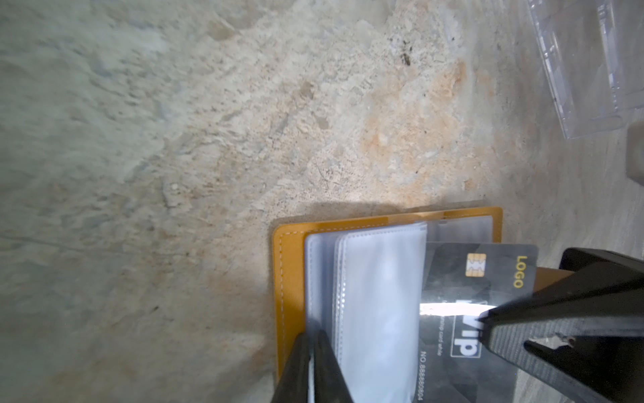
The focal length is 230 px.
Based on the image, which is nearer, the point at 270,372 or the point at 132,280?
the point at 132,280

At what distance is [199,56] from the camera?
0.230 ft

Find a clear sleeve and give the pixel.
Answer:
(376, 297)

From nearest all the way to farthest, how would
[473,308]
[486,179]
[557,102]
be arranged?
[473,308]
[486,179]
[557,102]

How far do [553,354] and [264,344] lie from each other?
0.145 m

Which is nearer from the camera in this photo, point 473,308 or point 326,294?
point 326,294

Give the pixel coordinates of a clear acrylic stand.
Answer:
(592, 69)

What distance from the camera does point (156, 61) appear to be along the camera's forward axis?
65 millimetres

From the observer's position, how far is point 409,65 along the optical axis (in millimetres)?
110

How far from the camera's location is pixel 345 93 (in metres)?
0.095

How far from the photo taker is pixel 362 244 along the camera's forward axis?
0.096m

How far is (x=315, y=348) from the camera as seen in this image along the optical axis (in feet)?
0.271

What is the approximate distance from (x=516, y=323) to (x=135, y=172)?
170 millimetres

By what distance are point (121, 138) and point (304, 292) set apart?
7.6 cm

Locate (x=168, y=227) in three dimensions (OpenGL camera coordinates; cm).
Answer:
(-4.5, -0.5, -7.0)

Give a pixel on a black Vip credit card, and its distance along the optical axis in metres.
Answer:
(471, 279), 0.117 metres

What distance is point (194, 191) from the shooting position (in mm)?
72

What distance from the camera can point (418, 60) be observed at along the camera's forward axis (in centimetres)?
11.3

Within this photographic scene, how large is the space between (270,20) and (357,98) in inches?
1.67

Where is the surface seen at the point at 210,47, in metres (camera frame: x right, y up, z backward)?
(-0.032, 0.049, -0.071)
